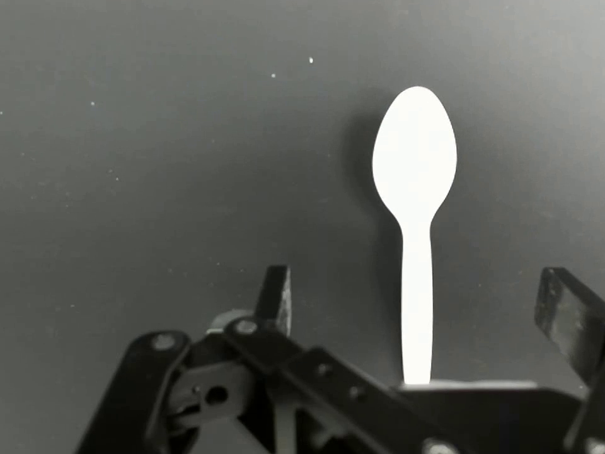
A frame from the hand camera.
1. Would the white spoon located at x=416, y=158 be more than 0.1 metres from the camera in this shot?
yes
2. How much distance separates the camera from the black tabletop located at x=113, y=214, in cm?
approximately 20.0 centimetres
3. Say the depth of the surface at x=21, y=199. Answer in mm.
approximately 200 millimetres
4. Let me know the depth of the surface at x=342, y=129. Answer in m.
approximately 0.183 metres
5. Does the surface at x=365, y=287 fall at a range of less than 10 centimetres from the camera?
no
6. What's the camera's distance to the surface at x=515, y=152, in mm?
approximately 182 millimetres
